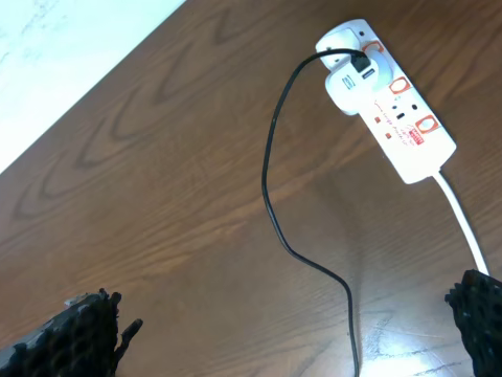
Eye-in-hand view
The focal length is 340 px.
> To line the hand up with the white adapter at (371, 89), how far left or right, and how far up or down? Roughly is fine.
10 cm to the right, 2 cm up
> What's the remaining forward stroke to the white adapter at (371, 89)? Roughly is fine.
30 cm
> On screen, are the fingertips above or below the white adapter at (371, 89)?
below
